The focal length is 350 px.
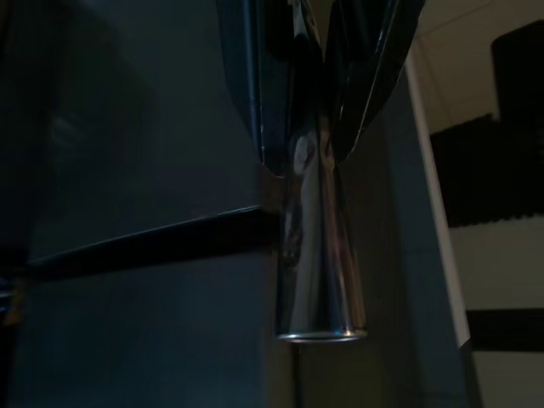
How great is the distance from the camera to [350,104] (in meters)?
0.077

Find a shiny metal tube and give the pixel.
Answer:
(322, 256)
